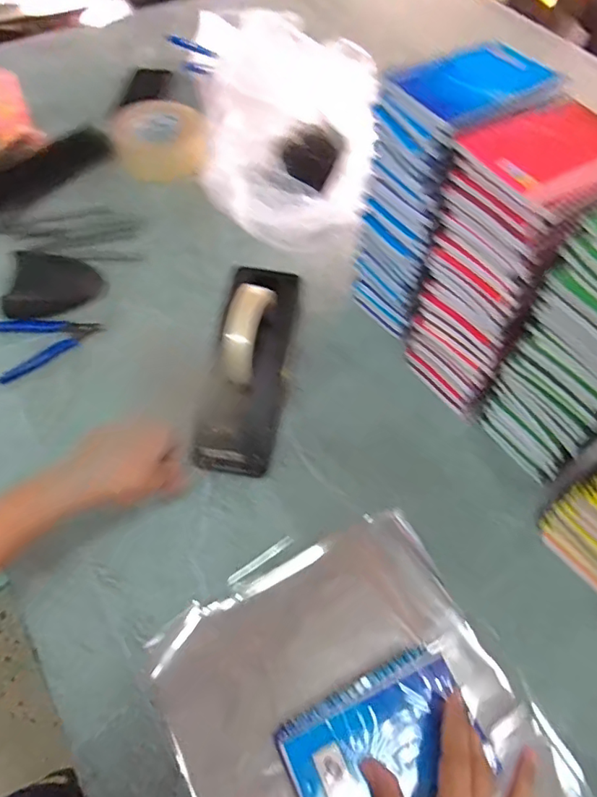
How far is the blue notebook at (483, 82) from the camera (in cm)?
45.2
